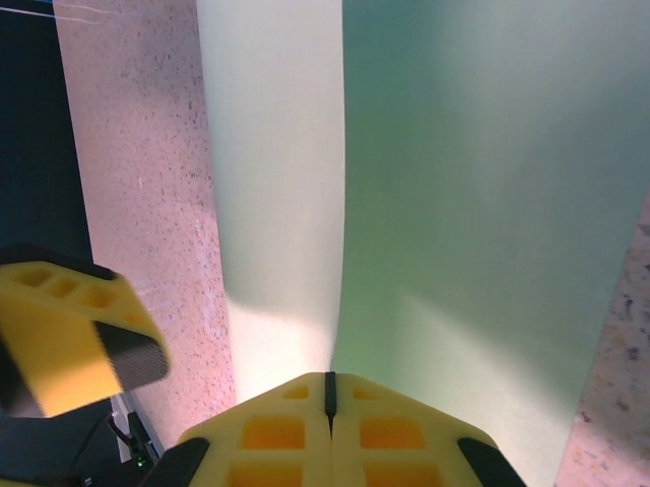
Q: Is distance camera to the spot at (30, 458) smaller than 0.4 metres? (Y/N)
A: N
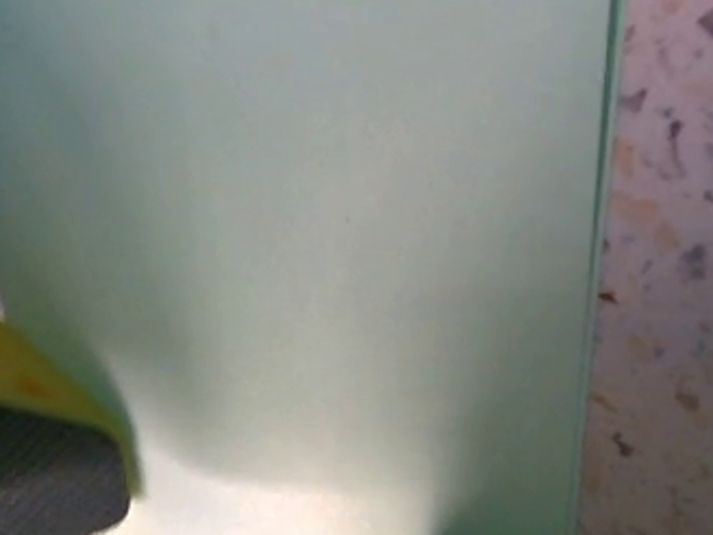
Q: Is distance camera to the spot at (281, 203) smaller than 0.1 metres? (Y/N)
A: Y
